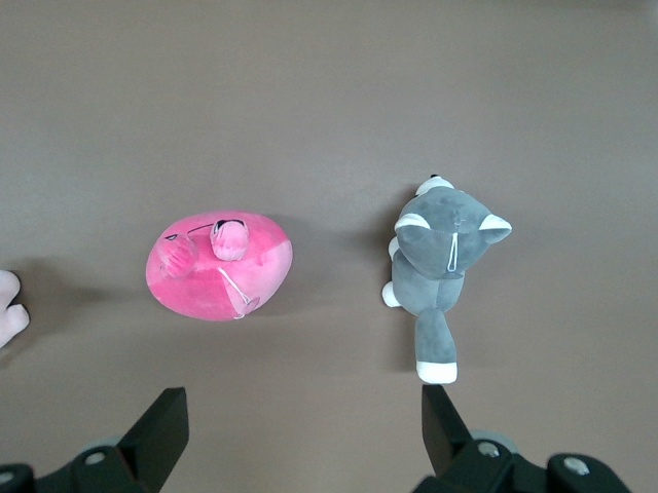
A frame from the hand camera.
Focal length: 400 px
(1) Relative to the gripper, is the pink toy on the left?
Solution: Yes.
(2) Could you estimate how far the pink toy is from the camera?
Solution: 454 millimeters.
